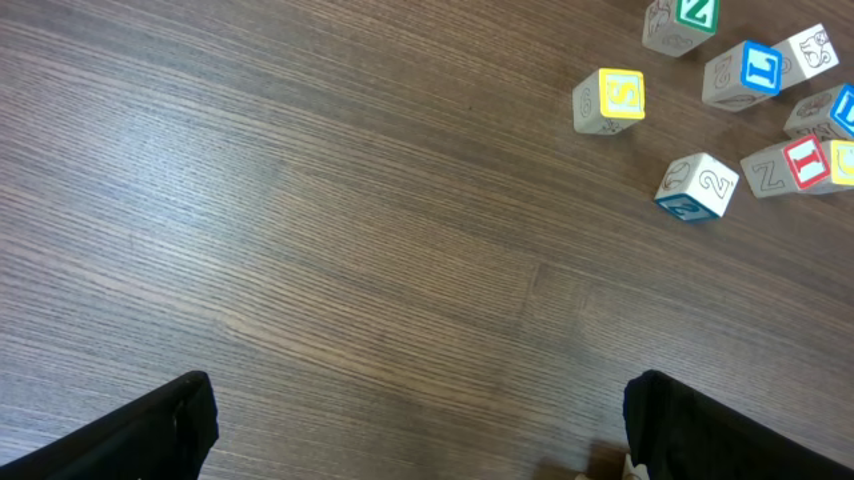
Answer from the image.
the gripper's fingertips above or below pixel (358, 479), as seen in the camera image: above
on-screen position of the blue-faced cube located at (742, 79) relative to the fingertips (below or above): above
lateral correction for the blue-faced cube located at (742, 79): right
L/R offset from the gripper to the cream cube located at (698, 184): right: 16.3 cm
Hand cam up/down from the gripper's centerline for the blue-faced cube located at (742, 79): up
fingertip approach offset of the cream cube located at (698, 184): 17.8 cm
